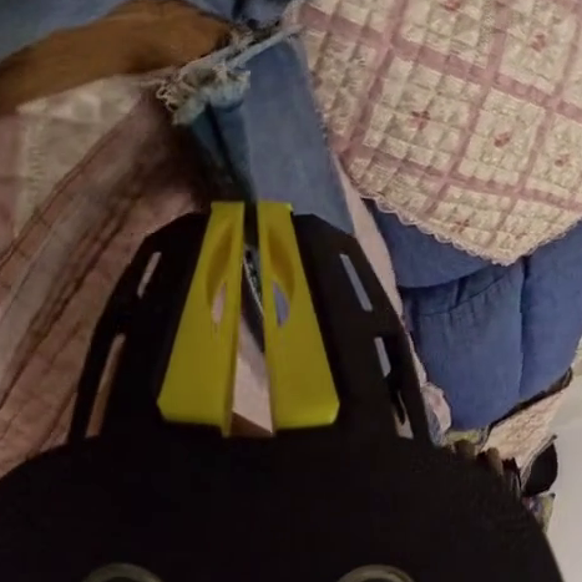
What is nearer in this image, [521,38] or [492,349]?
[521,38]

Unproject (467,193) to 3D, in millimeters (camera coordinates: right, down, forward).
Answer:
(378, -186, 673)

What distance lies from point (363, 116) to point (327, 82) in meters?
0.09

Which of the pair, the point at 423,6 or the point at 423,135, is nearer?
the point at 423,6

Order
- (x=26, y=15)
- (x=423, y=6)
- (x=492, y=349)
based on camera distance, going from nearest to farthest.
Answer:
(x=26, y=15) < (x=423, y=6) < (x=492, y=349)

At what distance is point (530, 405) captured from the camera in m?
1.82

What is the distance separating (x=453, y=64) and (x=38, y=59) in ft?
1.96

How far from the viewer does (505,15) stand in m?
0.42

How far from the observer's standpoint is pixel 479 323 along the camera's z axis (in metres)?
1.07

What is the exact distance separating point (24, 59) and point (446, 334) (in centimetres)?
119.7

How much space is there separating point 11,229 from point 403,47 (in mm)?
578

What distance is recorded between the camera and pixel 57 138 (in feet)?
0.68

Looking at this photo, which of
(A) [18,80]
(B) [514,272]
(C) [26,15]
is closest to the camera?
(C) [26,15]

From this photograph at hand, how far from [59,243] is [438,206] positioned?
69.6 centimetres

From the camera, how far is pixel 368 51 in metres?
0.46

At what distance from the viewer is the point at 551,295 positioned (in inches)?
43.04

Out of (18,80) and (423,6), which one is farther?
(423,6)

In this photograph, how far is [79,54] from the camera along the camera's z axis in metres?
0.20

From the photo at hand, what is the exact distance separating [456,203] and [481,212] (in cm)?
7.7

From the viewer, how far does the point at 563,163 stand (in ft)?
2.13

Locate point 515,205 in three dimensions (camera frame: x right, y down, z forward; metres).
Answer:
(0.527, -0.169, 0.714)

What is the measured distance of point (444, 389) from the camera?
134.7 cm

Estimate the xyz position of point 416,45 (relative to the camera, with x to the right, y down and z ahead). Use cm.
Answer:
(21.7, -37.9, 45.4)
